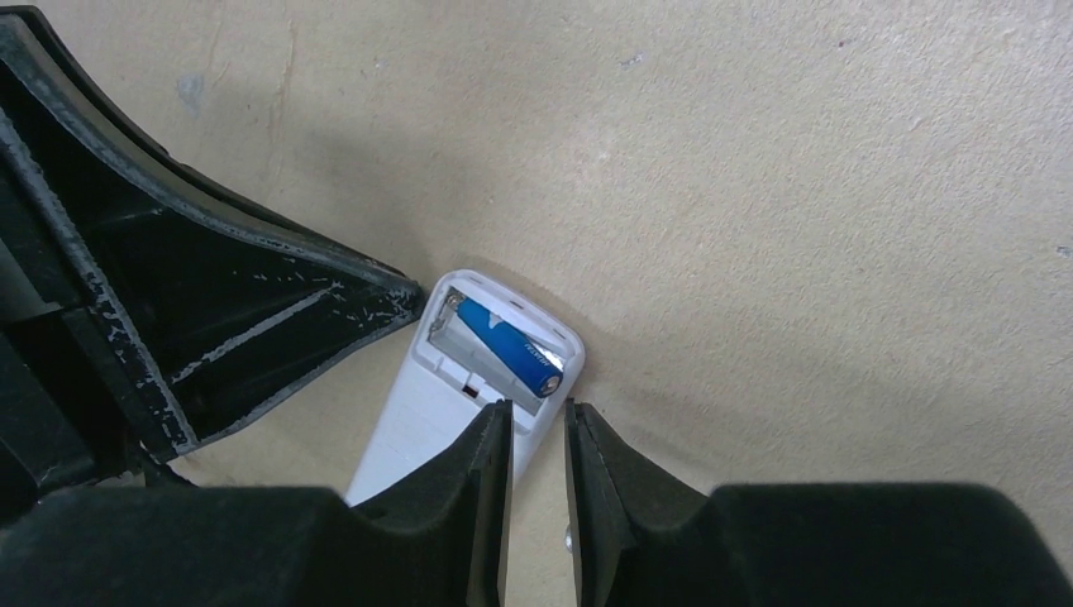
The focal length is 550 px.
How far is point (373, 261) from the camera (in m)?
0.18
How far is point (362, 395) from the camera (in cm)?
21.7
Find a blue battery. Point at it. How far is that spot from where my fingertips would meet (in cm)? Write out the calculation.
Where the fingertips would meet: at (539, 408), depth ≈ 14.8 cm
Blue battery: at (508, 342), depth ≈ 16.9 cm
Forward = object depth - fingertip depth = 16.9 - 14.8 = 2.1 cm
Right of the fingertips ≈ -1.0 cm
Down from the fingertips ≈ -1.7 cm
Straight-line distance = √(forward² + right² + down²) = √(2.1² + (-1.0)² + (-1.7)²) = 2.9 cm
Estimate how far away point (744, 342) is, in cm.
15.9
